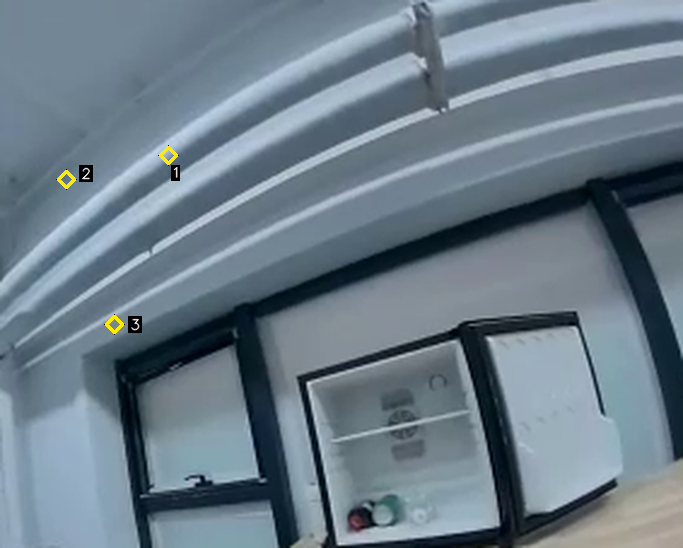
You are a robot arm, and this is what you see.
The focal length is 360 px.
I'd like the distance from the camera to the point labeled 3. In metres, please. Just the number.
1.64

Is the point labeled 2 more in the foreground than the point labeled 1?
no

